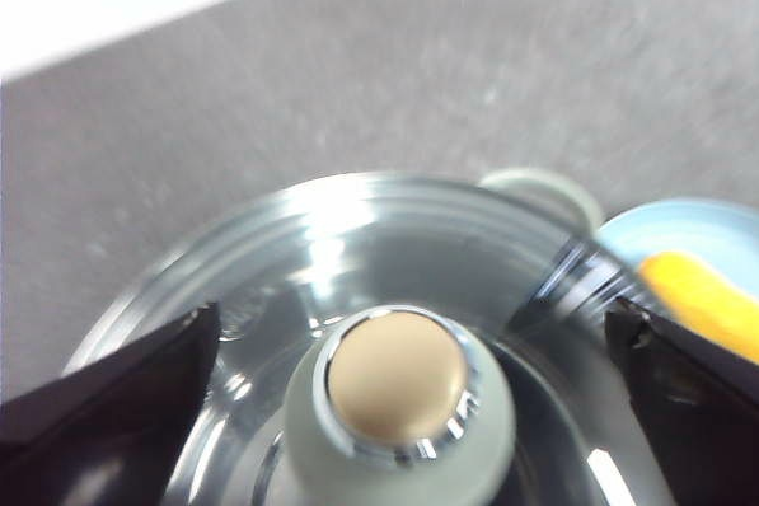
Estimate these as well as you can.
How far is the lid at pixel [323, 251] from me, looking through this camera? Answer in a sentence.

That's 26.7 cm.

Looking at the image, is the lid at pixel [323, 251] situated on the gripper's left or right? Answer in a sentence.

It's left for the lid at pixel [323, 251].

